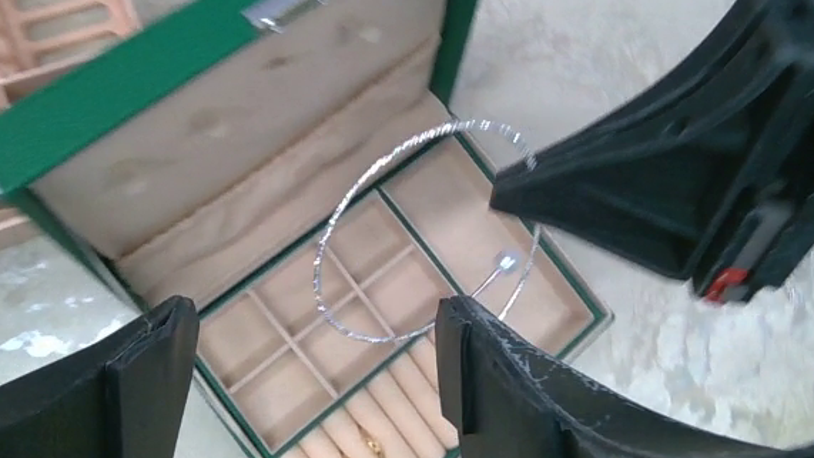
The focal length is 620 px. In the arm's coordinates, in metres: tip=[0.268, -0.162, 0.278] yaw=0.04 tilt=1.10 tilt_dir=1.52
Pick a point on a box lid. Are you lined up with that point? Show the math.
Box lid: at (39, 136)
Spot straight below the gripper: (274, 346)
Error right in the image: about -0.086 m
Error up in the image: about 0.056 m
Image right, in the arm's axes = (cos(yaw), sin(yaw)) = (cos(0.04), sin(0.04)) = (0.999, 0.040)
Image up, in the arm's axes = (-sin(yaw), cos(yaw)) = (-0.040, 0.999)
Move = error right * image right + error up * image up = -0.086 * (0.999, 0.040) + 0.056 * (-0.040, 0.999) = (-0.088, 0.053) m
Target = tip + move = (0.268, -0.162) + (-0.088, 0.053) = (0.180, -0.109) m
Distance to move = sqrt((-0.088)^2 + 0.053^2) = 0.103 m
Lined up (within 0.02 m)? 0.103 >= 0.02, so no
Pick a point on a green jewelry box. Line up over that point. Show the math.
Green jewelry box: at (181, 157)
Spot straight below the gripper: (274, 346)
Error right in the image: about -0.049 m
Error up in the image: about 0.076 m
Image right, in the arm's axes = (cos(yaw), sin(yaw)) = (cos(0.04), sin(0.04)) = (0.999, 0.040)
Image up, in the arm's axes = (-sin(yaw), cos(yaw)) = (-0.040, 0.999)
Move = error right * image right + error up * image up = -0.049 * (0.999, 0.040) + 0.076 * (-0.040, 0.999) = (-0.052, 0.074) m
Target = tip + move = (0.268, -0.162) + (-0.052, 0.074) = (0.216, -0.088) m
Distance to move = sqrt((-0.052)^2 + 0.074^2) = 0.090 m
Lined up to begin with (within 0.02 m)? 0.090 >= 0.02, so no
